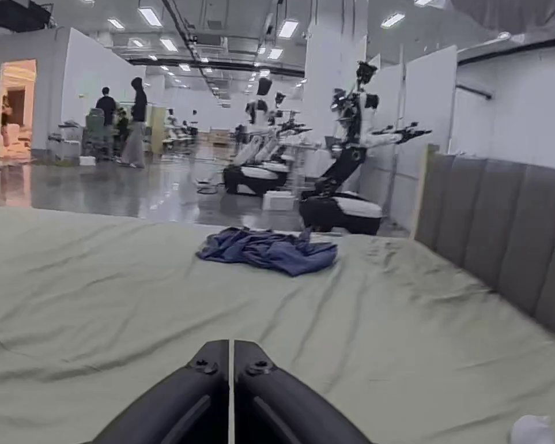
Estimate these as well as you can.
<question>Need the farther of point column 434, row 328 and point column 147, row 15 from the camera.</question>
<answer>Point column 147, row 15.</answer>
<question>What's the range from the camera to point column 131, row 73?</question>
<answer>6.66 metres.</answer>
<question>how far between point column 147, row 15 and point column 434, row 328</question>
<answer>8.14 metres.</answer>
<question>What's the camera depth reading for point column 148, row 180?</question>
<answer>4.69 metres.</answer>
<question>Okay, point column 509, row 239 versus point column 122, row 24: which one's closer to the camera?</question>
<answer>Point column 509, row 239.</answer>
